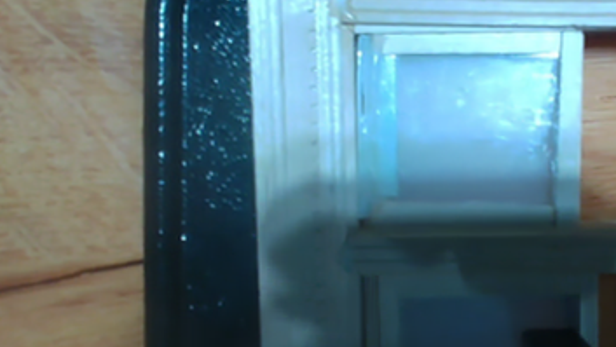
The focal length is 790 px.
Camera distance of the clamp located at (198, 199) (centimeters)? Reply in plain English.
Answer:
Depth: 21.9 cm.
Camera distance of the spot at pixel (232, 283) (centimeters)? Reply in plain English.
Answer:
Depth: 22.0 cm.
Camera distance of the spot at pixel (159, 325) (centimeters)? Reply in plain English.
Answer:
Depth: 22.4 cm.
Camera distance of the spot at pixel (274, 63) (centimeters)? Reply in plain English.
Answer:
Depth: 19.5 cm.
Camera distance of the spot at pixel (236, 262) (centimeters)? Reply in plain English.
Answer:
Depth: 22.0 cm.
